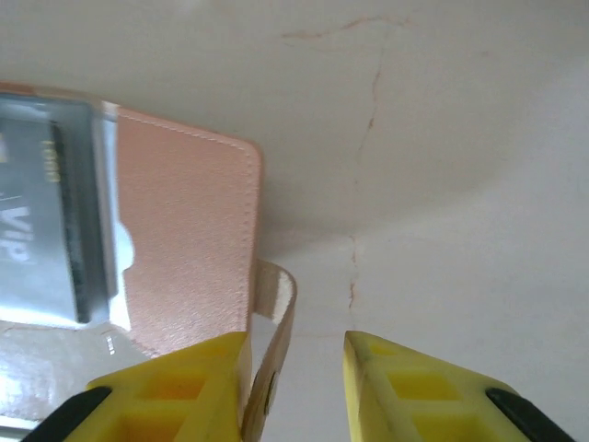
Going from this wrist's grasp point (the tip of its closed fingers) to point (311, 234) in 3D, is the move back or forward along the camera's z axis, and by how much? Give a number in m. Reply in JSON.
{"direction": "forward", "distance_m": 0.060}

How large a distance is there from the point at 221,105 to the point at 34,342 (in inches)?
6.10

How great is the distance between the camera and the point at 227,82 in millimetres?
131

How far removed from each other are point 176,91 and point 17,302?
4.38 inches

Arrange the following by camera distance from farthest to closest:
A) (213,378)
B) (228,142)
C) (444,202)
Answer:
(444,202) → (228,142) → (213,378)

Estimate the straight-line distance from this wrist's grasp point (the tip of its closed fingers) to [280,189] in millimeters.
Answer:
71

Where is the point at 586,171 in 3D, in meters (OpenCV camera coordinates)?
(0.116, -0.019, 0.141)

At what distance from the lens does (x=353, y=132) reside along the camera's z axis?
0.14m

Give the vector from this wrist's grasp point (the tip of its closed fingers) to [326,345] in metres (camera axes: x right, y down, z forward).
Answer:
(0.015, 0.028, 0.083)

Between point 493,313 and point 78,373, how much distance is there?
0.694 feet

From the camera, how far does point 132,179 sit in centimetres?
12.9

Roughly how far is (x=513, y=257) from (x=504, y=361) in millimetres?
60

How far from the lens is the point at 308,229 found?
0.503 ft

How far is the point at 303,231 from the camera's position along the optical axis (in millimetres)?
154

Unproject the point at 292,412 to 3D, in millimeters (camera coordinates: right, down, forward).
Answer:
(0, 104, 196)

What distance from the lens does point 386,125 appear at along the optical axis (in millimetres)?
136

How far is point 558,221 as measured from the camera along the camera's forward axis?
0.490 ft

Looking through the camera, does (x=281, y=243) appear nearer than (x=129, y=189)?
No

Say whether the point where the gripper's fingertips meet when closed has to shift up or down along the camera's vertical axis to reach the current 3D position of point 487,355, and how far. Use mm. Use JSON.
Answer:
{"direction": "down", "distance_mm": 33}

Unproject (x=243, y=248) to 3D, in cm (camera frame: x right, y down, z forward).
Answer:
(-1.8, 1.0, 12.9)

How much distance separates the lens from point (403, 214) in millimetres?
150

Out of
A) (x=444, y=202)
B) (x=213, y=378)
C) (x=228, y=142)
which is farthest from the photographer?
(x=444, y=202)

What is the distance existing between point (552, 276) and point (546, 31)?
10.1 cm

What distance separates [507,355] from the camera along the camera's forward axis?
0.583 ft

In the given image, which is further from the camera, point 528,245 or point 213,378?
point 528,245

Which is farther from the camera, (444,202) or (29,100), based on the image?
(444,202)

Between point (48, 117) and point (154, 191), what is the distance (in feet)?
0.14
